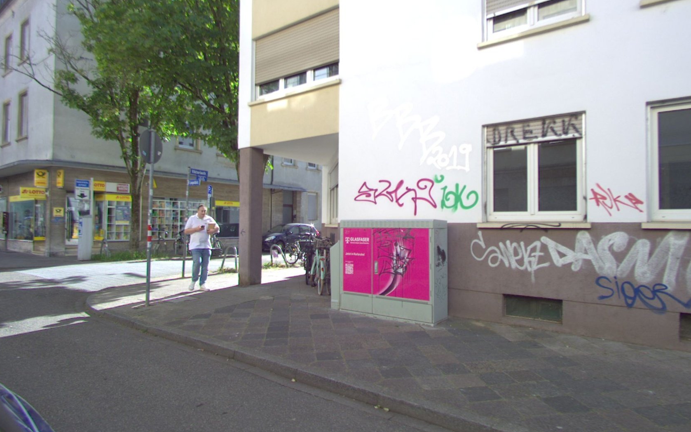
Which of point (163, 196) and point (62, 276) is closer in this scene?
point (62, 276)

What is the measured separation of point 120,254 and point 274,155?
994cm

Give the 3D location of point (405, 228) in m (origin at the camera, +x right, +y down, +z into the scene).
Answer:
(0.90, 0.18, 6.09)

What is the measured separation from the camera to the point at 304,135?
8199mm

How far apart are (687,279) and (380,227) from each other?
12.4 feet

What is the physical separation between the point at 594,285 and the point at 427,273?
209 cm

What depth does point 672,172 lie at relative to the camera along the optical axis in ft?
15.8

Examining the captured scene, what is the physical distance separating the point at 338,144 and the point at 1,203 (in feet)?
70.8

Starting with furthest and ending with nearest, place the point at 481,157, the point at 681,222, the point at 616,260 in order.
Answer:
the point at 481,157 → the point at 616,260 → the point at 681,222

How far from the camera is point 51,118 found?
16.9m

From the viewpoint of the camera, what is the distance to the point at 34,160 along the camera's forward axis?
1808 centimetres

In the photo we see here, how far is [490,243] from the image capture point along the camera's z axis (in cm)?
591

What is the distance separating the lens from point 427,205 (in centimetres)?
655

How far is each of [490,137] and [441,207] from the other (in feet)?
4.12

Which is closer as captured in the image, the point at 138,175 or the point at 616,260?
the point at 616,260

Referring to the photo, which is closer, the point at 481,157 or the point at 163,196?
the point at 481,157

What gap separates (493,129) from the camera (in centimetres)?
603

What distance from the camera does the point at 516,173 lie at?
587 cm

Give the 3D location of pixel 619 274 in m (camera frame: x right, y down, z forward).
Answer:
(3.35, 0.70, 4.96)

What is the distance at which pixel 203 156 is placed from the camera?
73.2 feet

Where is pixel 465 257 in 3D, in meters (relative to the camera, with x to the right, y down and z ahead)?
(1.81, 0.60, 6.13)

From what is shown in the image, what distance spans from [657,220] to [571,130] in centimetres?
146

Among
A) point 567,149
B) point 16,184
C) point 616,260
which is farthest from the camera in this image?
point 16,184
